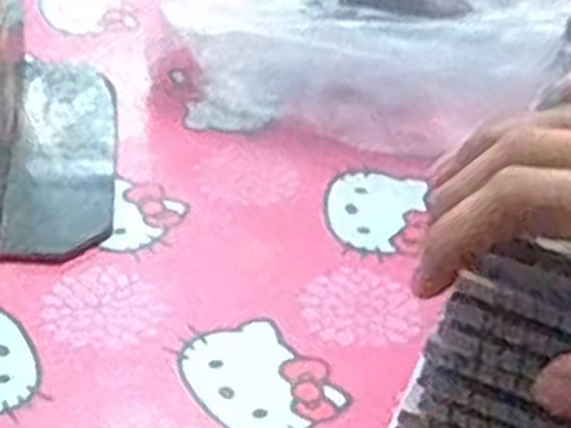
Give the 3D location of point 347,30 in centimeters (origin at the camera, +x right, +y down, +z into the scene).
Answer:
(3.8, -11.6, 69.1)

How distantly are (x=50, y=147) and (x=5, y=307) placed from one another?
145mm

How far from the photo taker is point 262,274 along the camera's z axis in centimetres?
63.8

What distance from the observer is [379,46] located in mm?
696

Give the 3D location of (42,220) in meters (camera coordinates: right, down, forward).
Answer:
(-0.148, 0.004, 0.637)

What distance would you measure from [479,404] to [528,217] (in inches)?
2.72

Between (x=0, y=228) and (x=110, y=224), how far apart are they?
68mm

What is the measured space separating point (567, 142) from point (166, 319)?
32.0cm

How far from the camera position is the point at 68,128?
707 millimetres

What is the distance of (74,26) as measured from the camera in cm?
81.9

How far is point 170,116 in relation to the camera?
0.743 metres

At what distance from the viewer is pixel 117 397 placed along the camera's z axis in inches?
21.65

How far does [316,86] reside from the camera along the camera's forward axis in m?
0.740

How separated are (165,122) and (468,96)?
201mm

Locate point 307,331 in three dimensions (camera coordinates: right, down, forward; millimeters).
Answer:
(11, 66, 604)

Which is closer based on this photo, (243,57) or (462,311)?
(462,311)

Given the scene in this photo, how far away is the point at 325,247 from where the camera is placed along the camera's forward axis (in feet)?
2.171

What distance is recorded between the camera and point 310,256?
65.6 centimetres

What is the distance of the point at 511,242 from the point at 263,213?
1.219 feet
